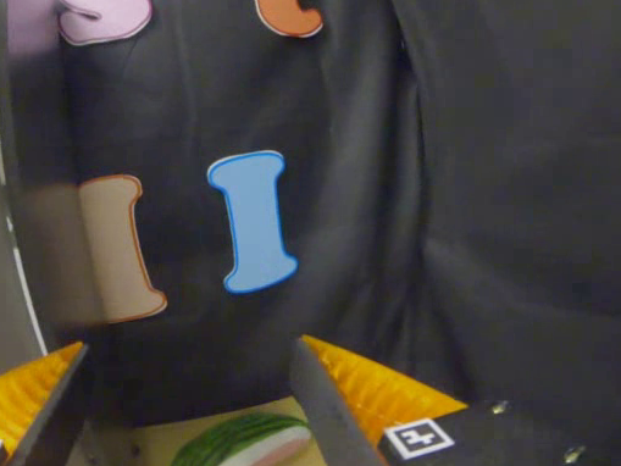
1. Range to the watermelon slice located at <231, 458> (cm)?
Approximately 56.5 cm
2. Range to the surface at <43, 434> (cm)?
Approximately 7.5 cm
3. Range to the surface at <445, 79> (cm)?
Approximately 81.6 cm
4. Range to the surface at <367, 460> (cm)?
Approximately 8.1 cm
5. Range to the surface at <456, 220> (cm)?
Approximately 88.2 cm
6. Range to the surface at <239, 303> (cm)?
Approximately 79.1 cm
